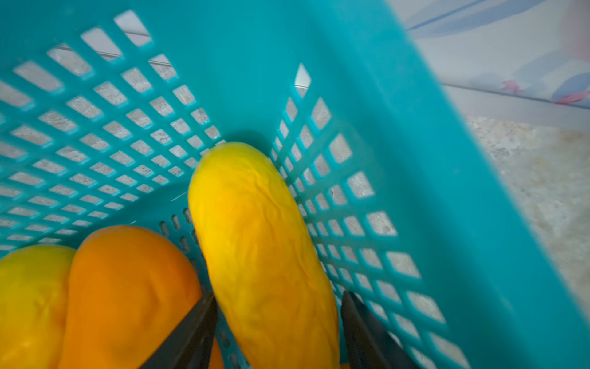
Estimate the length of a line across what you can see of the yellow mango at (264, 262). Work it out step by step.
Actual size ≈ 4.8 cm
Endpoints: (211, 285), (312, 242)
Size in the image = √((312 - 211)² + (285 - 242)²) = 110 px
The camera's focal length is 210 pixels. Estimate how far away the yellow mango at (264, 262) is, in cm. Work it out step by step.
Depth = focal length · actual size / size in the image = 210 · 4.8 / 110 = 9.2 cm
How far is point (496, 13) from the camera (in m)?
0.123
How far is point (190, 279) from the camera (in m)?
0.106
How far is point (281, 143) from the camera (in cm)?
10.6
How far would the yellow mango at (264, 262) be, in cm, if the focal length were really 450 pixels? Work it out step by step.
Depth = focal length · actual size / size in the image = 450 · 4.8 / 110 = 19.6 cm
